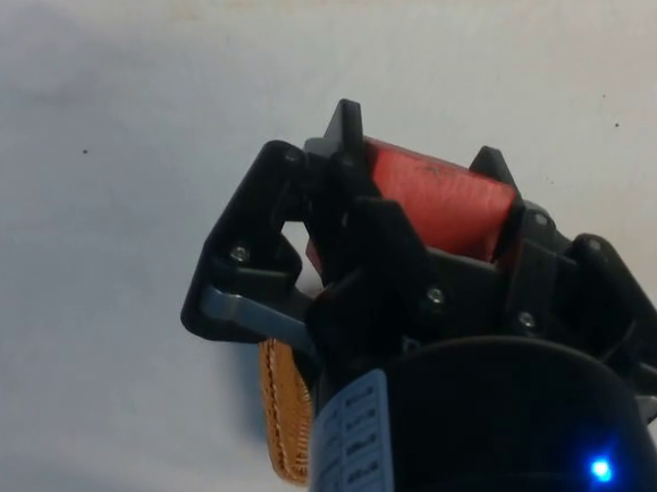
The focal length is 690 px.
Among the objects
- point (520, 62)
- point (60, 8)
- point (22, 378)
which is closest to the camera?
point (60, 8)

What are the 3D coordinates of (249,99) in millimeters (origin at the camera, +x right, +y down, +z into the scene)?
(-53, -99, 464)

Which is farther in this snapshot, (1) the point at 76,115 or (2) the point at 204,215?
(2) the point at 204,215

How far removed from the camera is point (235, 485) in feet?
2.230

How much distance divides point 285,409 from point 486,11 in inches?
13.30

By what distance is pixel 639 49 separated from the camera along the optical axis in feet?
1.625

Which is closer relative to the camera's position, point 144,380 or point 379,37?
point 379,37

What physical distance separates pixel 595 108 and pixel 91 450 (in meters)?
0.507

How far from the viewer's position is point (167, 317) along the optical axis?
0.552 m

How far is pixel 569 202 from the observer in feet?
1.836

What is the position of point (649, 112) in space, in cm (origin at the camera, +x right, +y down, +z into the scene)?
(24.3, -10.1, 52.6)

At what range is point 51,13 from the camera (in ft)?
1.356

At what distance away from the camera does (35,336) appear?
0.538 metres

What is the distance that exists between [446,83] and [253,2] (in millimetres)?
144

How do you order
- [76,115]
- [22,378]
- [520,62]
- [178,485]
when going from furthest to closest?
[178,485], [22,378], [520,62], [76,115]

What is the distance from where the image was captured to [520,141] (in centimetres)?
51.9

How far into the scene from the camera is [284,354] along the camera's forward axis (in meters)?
0.544

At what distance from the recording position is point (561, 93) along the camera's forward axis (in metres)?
0.504

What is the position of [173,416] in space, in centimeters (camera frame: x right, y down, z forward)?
(-13.7, 15.1, 61.2)

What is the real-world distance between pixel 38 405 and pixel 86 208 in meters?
0.196

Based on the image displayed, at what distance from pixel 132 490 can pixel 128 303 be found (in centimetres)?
22.2

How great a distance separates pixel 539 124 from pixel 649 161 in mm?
108

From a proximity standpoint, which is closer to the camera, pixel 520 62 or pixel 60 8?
pixel 60 8
